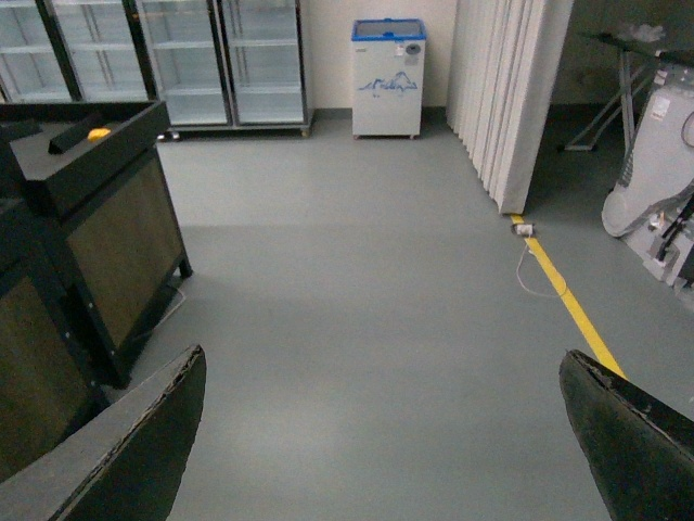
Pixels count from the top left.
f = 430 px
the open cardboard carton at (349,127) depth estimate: not in frame
the spot at pixel (622,481) z-depth: 8cm
the white folding partition at (510,98) depth estimate: 191cm
depth at the spot at pixel (602,475): 9cm
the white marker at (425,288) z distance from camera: not in the image
